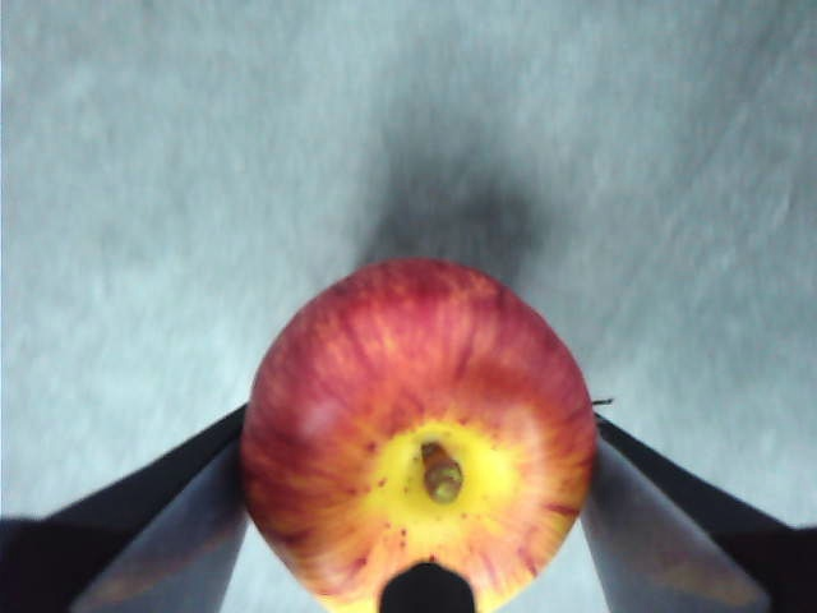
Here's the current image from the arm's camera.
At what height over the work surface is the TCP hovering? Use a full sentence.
To bring its tips level with the work surface, the hand must descend 30 millimeters.
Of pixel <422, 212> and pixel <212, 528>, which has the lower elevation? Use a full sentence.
Of pixel <422, 212> and pixel <212, 528>, pixel <422, 212> is lower.
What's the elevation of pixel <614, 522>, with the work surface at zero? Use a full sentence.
Relative to the work surface, the height of pixel <614, 522> is 55 millimeters.
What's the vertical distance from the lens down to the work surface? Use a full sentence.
The lens's height over the work surface is 158 millimeters.
